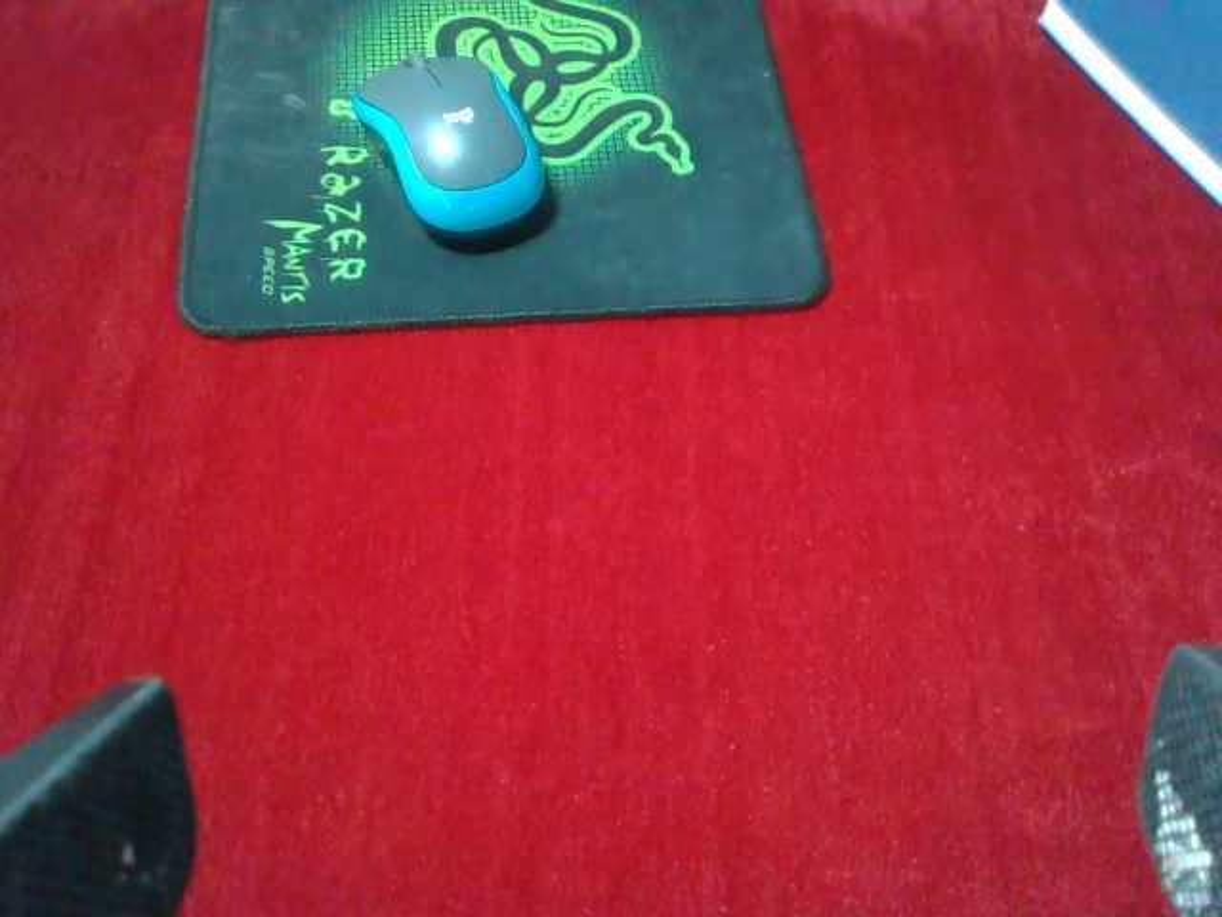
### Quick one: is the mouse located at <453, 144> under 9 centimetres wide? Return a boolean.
true

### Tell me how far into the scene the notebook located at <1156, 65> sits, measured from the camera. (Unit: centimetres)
Approximately 49.3 centimetres.

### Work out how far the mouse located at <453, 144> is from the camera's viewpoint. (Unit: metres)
Around 0.430 metres.

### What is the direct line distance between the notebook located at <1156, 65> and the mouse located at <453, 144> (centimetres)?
Looks like 29.9 centimetres.

